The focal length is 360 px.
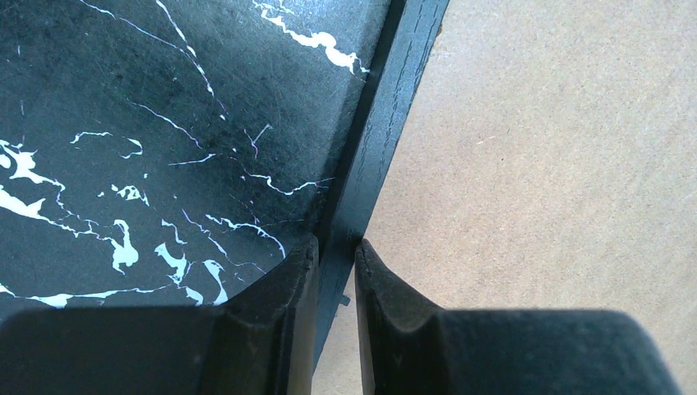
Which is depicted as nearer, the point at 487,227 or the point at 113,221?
the point at 113,221

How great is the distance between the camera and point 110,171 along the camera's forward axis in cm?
12.9

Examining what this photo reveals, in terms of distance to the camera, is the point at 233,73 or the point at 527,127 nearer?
the point at 233,73

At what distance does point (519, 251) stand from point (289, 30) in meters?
0.15

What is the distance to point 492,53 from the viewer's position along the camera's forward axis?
0.14m

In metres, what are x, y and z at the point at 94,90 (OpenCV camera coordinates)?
(-0.084, -0.037, 0.119)

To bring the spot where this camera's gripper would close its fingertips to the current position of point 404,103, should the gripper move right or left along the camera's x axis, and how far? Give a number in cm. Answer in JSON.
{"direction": "right", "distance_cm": 2.7}

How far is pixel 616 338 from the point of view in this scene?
0.104 ft

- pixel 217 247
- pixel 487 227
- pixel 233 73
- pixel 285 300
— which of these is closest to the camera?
pixel 285 300

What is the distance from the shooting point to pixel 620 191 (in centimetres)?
18.2

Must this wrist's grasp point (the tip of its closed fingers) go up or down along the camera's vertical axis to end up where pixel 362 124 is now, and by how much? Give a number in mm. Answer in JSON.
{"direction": "up", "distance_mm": 47}

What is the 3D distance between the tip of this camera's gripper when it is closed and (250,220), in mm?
37

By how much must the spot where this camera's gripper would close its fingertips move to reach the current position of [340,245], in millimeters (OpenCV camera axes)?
(2, 2, 4)

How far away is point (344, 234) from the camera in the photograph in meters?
0.15

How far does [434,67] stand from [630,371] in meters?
0.13

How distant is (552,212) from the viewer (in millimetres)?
178

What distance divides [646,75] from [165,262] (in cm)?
23.0

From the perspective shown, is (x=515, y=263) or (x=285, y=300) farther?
(x=515, y=263)

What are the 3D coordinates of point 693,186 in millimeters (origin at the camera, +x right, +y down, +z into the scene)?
(192, -8, 192)

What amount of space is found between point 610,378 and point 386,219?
0.427 ft

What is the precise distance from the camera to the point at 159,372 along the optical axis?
0.03m

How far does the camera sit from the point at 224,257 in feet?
0.49

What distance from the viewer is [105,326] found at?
32 millimetres

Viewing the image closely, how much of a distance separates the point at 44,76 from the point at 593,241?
0.831 ft

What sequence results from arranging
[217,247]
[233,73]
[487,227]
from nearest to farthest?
[233,73], [217,247], [487,227]

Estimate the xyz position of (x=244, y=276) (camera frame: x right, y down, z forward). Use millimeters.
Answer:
(-43, 33, 156)
